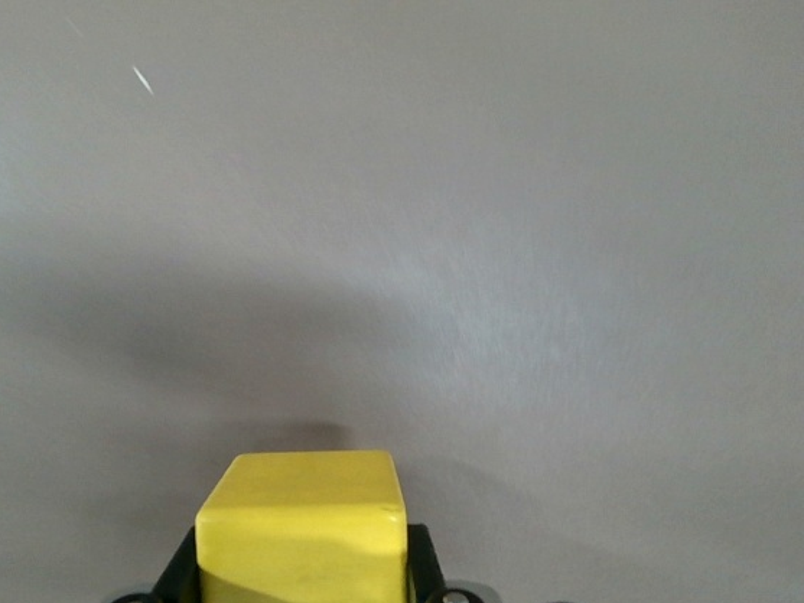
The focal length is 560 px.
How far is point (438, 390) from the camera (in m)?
0.204
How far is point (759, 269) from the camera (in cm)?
20.1
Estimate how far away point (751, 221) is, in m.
0.200
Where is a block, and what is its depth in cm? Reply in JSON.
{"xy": [302, 530], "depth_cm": 13.3}
